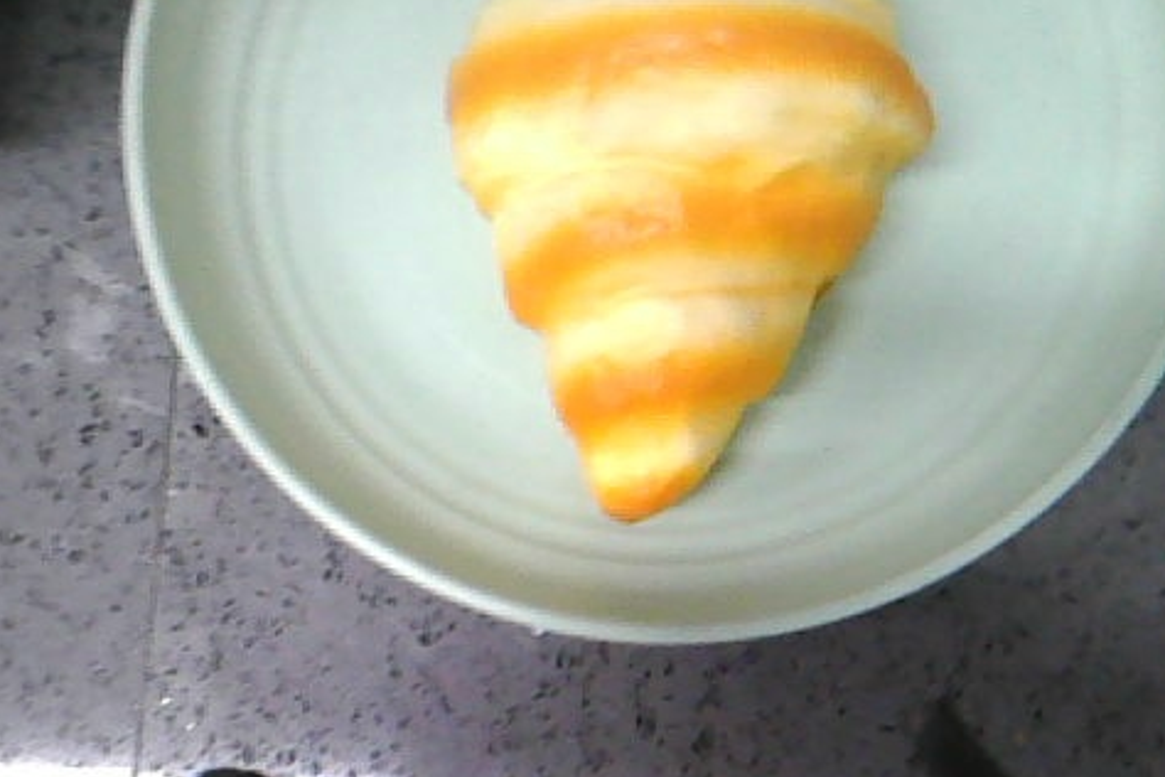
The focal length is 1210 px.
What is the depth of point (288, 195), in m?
0.238
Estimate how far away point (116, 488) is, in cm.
24.2
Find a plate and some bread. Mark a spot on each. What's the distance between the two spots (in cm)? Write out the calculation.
Plate: at (1016, 311), depth ≈ 22.6 cm
Bread: at (682, 129), depth ≈ 19.1 cm
Offset across the image ≈ 6.9 cm
Depth offset = 22.6 - 19.1 = 3.5 cm
Total distance = sqrt(offset across the image^2 + depth offset^2) = sqrt(6.9^2 + 3.5^2) = 7.7 cm
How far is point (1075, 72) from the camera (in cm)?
22.9
